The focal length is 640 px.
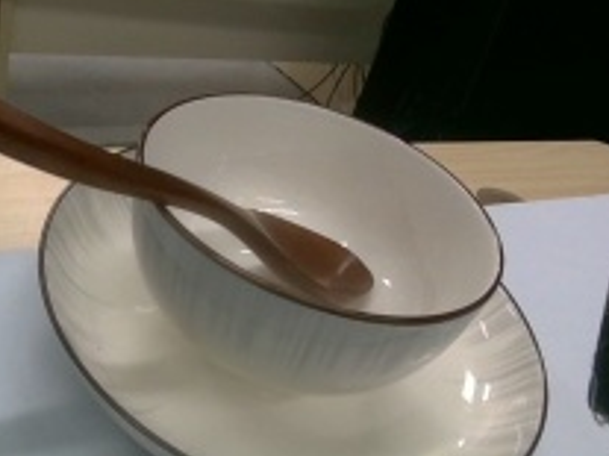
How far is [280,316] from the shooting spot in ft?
0.502

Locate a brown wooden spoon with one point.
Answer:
(80,160)

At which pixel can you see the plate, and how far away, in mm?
(445, 425), 222 mm

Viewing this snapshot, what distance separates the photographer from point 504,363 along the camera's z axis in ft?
0.784

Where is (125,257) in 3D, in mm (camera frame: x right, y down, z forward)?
(-66, 11, 228)

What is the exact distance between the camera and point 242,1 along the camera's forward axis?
1.567 metres

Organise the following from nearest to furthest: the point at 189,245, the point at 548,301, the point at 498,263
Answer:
the point at 189,245, the point at 498,263, the point at 548,301

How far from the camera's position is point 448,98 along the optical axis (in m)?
1.565

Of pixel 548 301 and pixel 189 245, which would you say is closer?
pixel 189 245

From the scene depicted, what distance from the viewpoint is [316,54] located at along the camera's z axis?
184.9cm

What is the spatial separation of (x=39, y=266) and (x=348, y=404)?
0.112 meters

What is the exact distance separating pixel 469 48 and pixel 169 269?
4.721ft

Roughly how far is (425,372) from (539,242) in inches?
6.88

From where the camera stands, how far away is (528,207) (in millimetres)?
421

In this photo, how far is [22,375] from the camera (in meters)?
0.186

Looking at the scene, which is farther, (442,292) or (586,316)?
(586,316)

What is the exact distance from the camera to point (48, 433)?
0.174m

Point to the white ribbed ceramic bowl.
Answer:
[313,292]

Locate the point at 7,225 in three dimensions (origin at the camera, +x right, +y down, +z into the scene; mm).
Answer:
(-131, -1, 267)

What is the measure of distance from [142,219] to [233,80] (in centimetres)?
195.5
